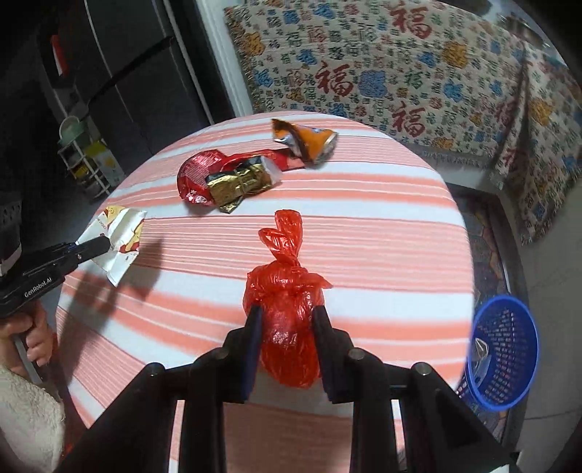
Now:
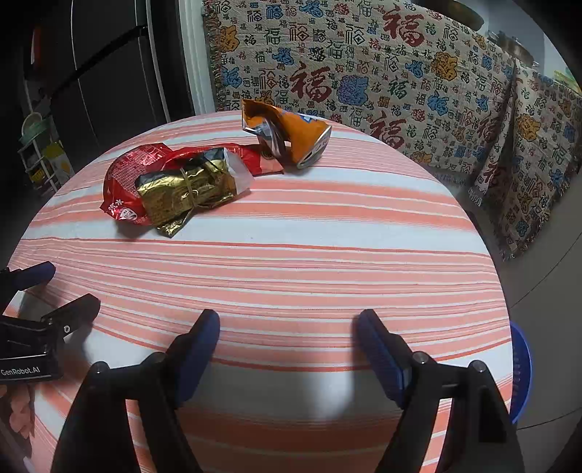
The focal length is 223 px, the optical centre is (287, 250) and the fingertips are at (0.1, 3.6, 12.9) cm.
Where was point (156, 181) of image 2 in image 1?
[219, 178]
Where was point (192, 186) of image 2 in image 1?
[242, 181]
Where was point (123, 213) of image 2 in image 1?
[197, 199]
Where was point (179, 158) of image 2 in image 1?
[232, 162]
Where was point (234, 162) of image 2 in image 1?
[269, 164]
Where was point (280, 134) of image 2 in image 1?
[300, 141]
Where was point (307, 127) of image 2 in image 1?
[317, 136]
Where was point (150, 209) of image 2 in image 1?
[215, 196]
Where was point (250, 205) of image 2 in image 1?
[281, 191]
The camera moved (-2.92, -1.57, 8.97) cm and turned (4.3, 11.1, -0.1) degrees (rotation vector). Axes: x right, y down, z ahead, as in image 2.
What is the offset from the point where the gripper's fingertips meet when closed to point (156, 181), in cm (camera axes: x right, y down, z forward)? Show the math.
Match in image 1: (219, 178)
Lens distortion: too large to triangulate
Depth by eye ≈ 13.4 cm
Right of the camera ≈ -9.4 cm
Down from the camera ≈ -4.9 cm
Offset = (right, down, depth) - fingertips = (-9.4, -4.9, 13.4) - (0.1, 3.6, 12.9) = (-9.5, -8.5, 0.5) cm
If I closed now, would that point be between the fingertips? no
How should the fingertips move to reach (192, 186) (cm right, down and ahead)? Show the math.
Match in image 1: (242, 181)
Lens distortion: small
Without the rotation = (242, 181) rotated by (-4.3, -11.1, 0.1) degrees = (196, 195)
Parallax in y = 195 - 186 = 9 px, too small to triangulate
Depth by eye ≈ 14.9 cm
Right of the camera ≈ -7.0 cm
Down from the camera ≈ -4.7 cm
Offset = (right, down, depth) - fingertips = (-7.0, -4.7, 14.9) - (0.1, 3.6, 12.9) = (-7.1, -8.3, 2.0) cm
If I closed now, would that point be between the fingertips? no
